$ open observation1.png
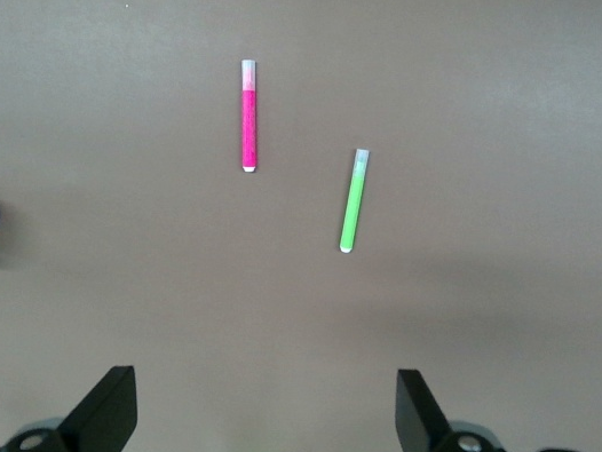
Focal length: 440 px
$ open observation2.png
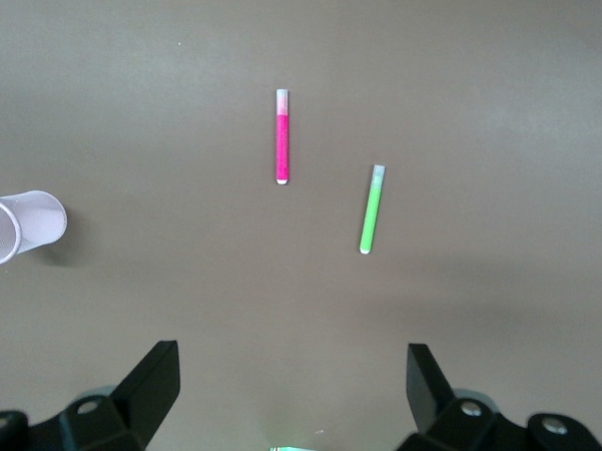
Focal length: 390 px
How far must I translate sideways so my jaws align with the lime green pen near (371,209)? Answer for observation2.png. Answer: right: 0.085 m
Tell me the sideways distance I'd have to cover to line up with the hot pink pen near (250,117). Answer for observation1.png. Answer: left: 0.046 m
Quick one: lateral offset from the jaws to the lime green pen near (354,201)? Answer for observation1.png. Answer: right: 0.082 m
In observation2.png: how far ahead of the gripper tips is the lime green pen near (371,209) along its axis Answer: 0.406 m
